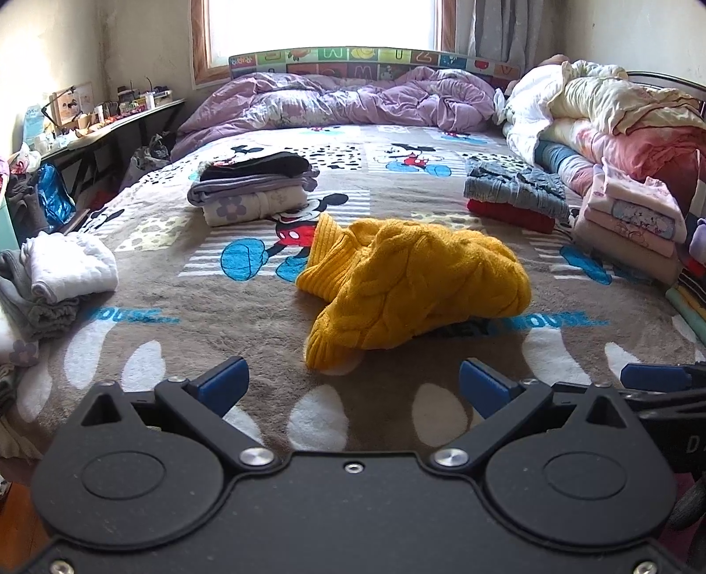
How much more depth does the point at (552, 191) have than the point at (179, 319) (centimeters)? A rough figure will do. 18
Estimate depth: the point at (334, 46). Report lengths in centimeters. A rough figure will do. 153
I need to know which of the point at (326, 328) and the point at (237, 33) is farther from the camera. point at (237, 33)
